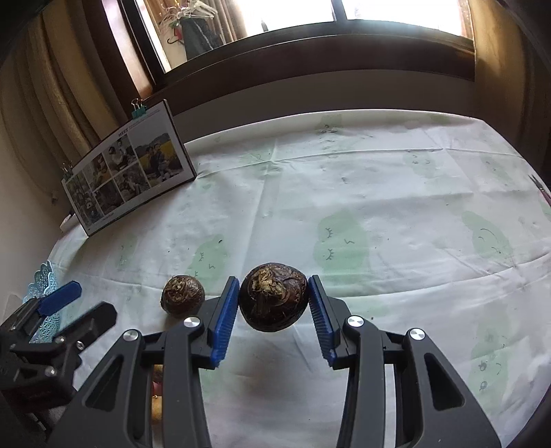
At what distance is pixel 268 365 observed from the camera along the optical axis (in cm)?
11.7

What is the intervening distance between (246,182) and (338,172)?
0.113 metres

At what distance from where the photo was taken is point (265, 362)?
0.119 m

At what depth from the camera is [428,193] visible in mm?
172

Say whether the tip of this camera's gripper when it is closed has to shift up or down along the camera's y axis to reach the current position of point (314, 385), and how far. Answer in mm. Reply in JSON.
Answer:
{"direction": "down", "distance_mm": 59}

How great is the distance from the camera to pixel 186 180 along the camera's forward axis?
1.031ft

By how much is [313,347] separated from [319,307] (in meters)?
0.048

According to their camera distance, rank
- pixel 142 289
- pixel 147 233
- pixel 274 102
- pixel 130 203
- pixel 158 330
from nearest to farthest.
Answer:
pixel 158 330, pixel 142 289, pixel 147 233, pixel 130 203, pixel 274 102

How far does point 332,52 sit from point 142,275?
65.1cm

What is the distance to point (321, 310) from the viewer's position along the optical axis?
88 millimetres

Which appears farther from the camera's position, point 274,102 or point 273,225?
point 274,102

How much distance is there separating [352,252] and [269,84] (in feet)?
1.851

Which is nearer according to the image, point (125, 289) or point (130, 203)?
point (125, 289)

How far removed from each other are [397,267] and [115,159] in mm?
416

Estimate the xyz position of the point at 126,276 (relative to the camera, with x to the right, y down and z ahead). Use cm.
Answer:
(-18.0, 6.0, 20.9)

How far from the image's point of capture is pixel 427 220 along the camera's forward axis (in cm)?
15.3

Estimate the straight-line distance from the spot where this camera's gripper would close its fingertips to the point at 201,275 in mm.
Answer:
86

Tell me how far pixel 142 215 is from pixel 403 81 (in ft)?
2.362

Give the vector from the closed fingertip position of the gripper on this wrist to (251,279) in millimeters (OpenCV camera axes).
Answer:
(-13, -8, -15)

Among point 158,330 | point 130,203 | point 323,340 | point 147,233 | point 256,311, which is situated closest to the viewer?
point 323,340

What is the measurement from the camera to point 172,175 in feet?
1.007

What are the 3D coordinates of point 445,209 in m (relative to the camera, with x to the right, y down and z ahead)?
(0.164, -0.018, 0.153)

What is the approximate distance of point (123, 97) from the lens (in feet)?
1.768

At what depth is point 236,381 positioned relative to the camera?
11.3 centimetres

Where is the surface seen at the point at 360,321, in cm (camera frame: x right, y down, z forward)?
(3.5, 3.8, 7.4)

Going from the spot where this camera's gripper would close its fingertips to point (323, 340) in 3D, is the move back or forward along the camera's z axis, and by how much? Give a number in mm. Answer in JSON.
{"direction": "back", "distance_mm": 51}
